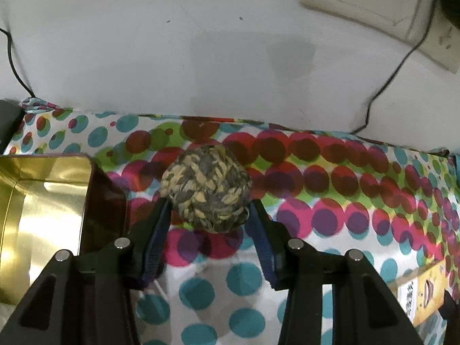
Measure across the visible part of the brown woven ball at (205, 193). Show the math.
Physical span ≈ 4.2 cm
Opposite edges: (181, 217), (239, 163)
Span in the image = sqrt((239 - 181)^2 + (217 - 163)^2) = 79 px
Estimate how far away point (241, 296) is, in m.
0.121
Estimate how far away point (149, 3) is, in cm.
13.7
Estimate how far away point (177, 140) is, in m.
0.196
